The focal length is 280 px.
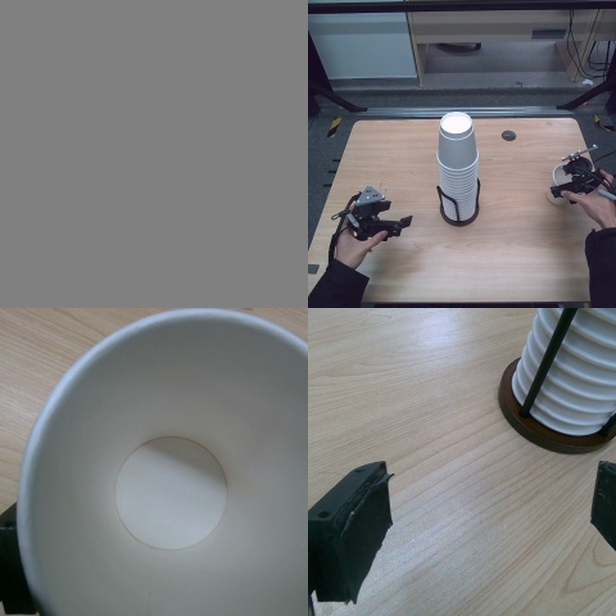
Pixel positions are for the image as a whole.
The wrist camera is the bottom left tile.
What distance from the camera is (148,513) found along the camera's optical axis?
5.51 inches

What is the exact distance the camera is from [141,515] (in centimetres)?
13.9

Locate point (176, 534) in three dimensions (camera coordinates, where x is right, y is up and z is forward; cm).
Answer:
(1.2, -3.7, 14.1)

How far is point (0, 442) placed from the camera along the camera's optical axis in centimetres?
17.1

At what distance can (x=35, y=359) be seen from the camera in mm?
182

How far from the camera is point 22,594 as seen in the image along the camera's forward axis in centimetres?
6.6

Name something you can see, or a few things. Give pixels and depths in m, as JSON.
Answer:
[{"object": "single white paper cup", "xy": [196, 467], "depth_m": 0.144}]

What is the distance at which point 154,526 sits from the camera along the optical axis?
0.458 feet

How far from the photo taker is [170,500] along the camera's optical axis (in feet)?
0.465

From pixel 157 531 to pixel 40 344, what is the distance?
0.140 m

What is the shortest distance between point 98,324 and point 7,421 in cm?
8.5

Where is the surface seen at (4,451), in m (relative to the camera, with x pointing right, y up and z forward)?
(-0.086, 0.006, 0.170)

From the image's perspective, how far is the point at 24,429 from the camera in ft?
0.566

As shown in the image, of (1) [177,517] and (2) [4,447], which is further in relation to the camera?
(2) [4,447]

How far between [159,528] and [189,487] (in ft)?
0.084

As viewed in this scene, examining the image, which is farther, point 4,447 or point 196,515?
point 4,447
